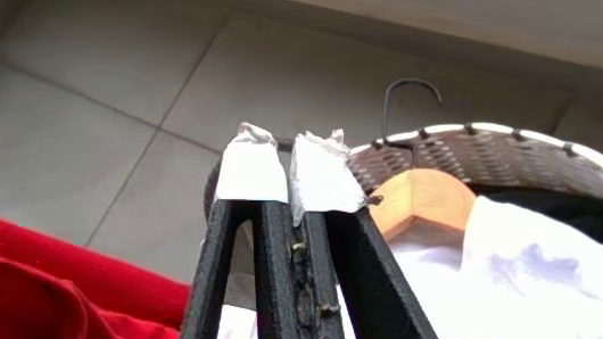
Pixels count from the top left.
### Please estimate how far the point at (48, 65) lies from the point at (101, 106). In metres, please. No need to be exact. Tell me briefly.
Looks like 0.2 meters.

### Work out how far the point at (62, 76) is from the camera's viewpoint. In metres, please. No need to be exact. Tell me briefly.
The point at (62, 76) sits about 1.4 meters away.

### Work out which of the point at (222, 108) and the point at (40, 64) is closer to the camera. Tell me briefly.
The nearer one is the point at (222, 108).

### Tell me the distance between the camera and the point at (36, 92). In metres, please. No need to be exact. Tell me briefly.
Close to 1.4 meters.

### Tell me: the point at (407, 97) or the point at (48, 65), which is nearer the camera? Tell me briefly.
The point at (407, 97) is nearer the lens.

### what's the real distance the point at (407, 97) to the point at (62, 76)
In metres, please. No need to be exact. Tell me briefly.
About 0.7 meters.

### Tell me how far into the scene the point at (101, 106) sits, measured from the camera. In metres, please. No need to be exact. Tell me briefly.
The point at (101, 106) sits about 1.3 meters away.

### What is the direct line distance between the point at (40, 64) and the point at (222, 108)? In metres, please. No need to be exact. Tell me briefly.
They're about 0.5 meters apart.

